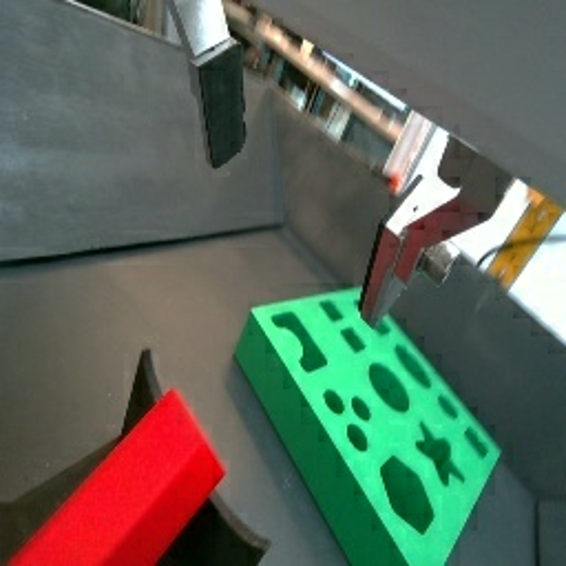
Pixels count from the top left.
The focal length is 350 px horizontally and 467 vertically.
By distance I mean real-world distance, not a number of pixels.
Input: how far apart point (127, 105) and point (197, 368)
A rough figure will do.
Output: approx 26 centimetres
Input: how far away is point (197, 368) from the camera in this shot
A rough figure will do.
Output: It's roughly 34 centimetres from the lens.
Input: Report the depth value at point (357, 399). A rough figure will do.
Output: Roughly 35 centimetres from the viewpoint.
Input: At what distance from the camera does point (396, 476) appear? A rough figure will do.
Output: That's 32 centimetres.
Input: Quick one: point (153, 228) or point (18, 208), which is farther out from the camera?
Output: Point (153, 228), by depth.
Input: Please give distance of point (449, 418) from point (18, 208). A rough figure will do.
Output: About 48 centimetres apart.
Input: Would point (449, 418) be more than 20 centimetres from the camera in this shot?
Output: yep
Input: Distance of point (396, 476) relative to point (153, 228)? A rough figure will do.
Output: Approximately 34 centimetres.
